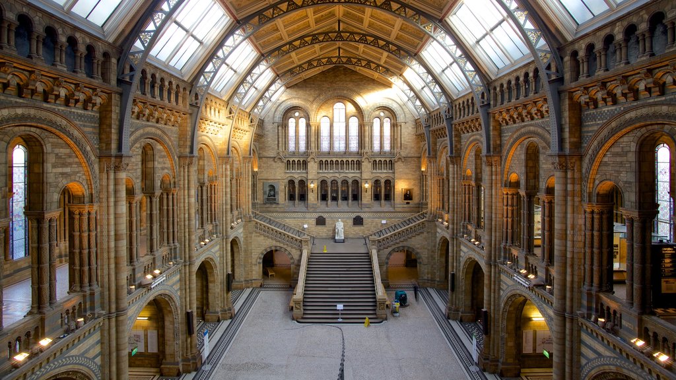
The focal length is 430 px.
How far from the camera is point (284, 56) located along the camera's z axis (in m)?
26.0

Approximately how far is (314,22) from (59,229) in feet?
55.3

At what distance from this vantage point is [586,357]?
12.9 meters

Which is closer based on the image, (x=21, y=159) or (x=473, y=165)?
(x=21, y=159)

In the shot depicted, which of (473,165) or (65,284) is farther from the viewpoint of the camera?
(473,165)

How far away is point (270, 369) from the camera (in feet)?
64.5

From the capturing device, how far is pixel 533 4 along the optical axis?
1325cm

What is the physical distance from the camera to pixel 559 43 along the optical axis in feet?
44.7

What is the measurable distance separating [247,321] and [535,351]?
15.9 meters

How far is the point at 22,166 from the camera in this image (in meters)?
15.1

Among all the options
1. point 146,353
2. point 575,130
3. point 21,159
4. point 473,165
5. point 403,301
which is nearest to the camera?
point 575,130

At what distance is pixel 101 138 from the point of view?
13438 mm

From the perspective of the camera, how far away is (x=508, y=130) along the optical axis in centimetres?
1878

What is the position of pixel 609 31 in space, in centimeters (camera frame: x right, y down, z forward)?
(736, -428, 1154)

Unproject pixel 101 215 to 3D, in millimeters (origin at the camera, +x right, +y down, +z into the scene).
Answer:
(-7517, 810, 13562)

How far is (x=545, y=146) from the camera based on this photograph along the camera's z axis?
616 inches

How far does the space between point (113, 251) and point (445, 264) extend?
24.6 metres

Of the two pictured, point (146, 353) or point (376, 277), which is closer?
point (146, 353)

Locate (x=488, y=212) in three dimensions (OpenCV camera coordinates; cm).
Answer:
(713, 108, 2020)

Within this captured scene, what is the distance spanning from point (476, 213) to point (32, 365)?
2080cm

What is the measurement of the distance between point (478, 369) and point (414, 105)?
19.3 metres

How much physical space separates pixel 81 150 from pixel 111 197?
1.89 m

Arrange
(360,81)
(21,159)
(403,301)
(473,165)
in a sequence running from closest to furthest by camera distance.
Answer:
(21,159), (473,165), (403,301), (360,81)
